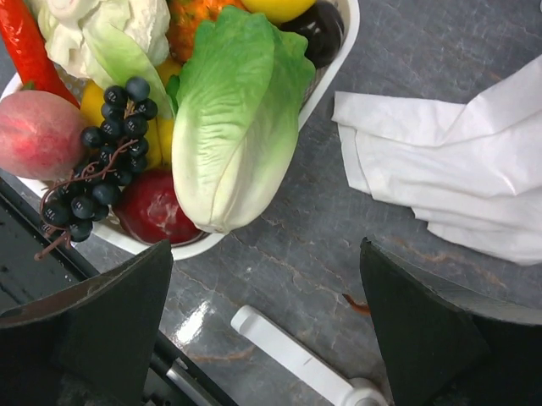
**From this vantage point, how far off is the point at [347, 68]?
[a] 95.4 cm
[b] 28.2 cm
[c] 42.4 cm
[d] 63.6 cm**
[c]

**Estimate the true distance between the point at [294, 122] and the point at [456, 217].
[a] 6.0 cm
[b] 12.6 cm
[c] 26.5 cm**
[c]

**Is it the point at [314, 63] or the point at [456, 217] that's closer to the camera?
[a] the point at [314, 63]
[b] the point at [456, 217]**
[a]

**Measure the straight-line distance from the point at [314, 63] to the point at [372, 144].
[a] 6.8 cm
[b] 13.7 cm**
[b]

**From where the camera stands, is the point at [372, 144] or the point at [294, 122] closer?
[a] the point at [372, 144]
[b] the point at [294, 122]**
[b]

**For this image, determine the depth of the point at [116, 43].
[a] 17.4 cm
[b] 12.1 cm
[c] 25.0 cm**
[c]

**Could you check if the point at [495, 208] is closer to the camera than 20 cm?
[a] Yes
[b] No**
[b]

